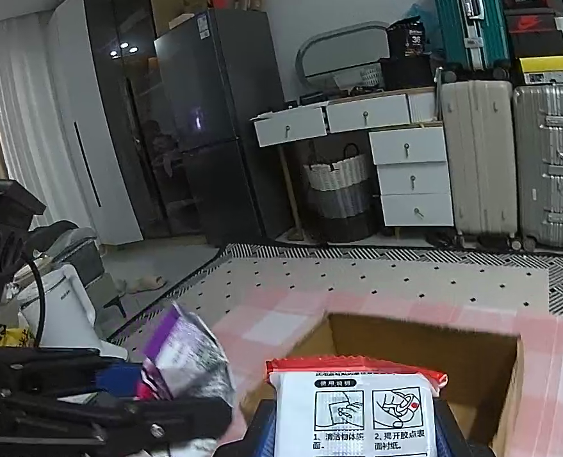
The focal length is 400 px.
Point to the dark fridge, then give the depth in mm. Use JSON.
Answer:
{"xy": [218, 121], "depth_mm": 2088}

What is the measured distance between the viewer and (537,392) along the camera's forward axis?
309mm

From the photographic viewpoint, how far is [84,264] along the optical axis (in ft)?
5.71

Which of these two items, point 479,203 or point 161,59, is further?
point 161,59

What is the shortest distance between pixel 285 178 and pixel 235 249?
50.0 centimetres

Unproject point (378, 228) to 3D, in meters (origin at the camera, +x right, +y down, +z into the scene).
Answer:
(0.504, -0.004, 2.031)

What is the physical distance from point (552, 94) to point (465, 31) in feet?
1.44

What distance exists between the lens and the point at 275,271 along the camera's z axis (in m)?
1.92

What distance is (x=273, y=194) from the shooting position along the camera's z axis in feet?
7.31

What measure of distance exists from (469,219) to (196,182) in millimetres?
1559

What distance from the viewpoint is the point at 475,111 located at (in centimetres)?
144.8

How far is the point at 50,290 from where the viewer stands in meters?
0.72

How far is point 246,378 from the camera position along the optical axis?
18.79 inches

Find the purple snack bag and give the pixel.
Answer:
(185, 359)

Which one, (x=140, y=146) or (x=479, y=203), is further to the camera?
(x=140, y=146)

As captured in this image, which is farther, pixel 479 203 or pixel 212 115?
pixel 212 115

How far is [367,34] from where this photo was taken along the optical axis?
1865 millimetres

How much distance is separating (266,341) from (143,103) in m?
2.38

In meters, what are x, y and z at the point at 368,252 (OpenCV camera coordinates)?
(0.417, 0.112, 1.859)

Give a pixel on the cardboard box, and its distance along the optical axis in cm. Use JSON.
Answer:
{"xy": [489, 383], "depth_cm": 30.0}
